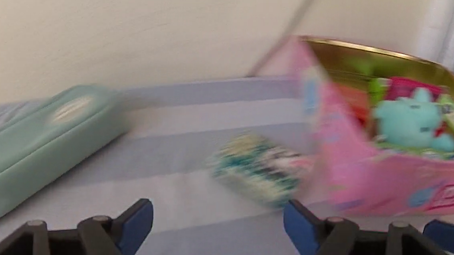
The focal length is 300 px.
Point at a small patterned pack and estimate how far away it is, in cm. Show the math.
Pixel: (258, 172)
Opposite edges: (218, 151), (299, 186)
Size in pixels = √((299 - 218)² + (186 - 151)²) = 88 px
Physical size ≈ 7.6 cm
Depth = focal length × physical size / size in pixels = 300 × 7.6 / 88 = 25.9 cm
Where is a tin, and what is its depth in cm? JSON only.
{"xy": [420, 182], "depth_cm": 21.5}
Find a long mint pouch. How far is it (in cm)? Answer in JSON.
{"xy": [25, 154], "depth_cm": 20.7}
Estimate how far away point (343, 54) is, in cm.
44.7
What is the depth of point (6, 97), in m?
0.353
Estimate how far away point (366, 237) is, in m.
0.084
